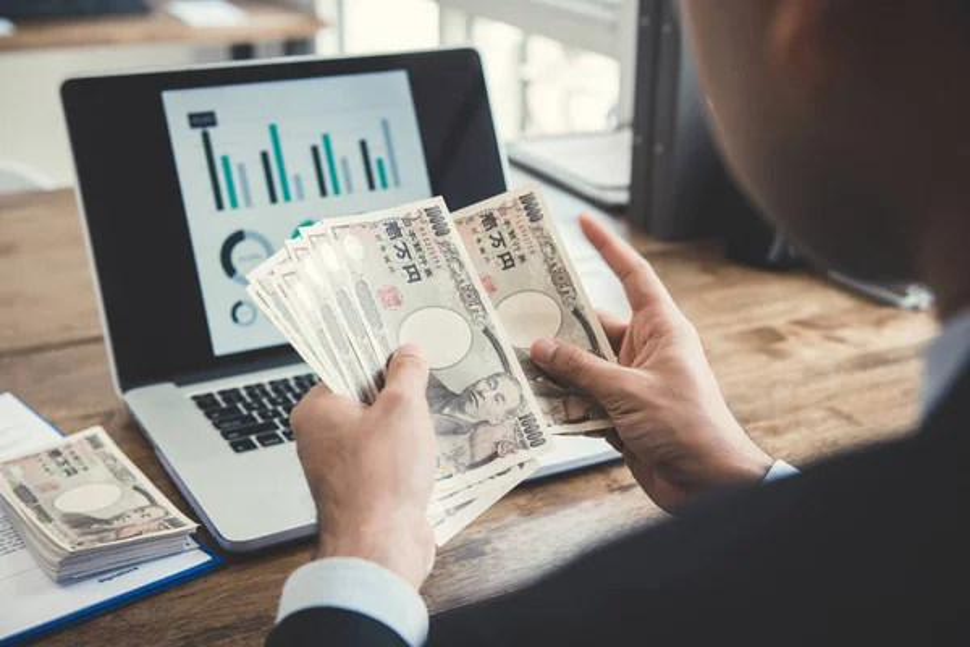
Q: Let's figure out how wide the laptop computer at pixel (x=236, y=211) is. (in meters) Digits only.
A: 0.306
Q: Camera-to-10000 yen note at pixel (x=448, y=337) range, in meters? Digits only.
A: 1.095
Q: How much does the 10000 yen note at pixel (x=448, y=337) measure along its longest side, in meters? Digits only.
A: 0.177
Q: Now find how far the laptop computer at pixel (x=236, y=211) is from the laptop keyboard at pixel (x=256, y=411). (in meters) Digits only.
A: 0.152
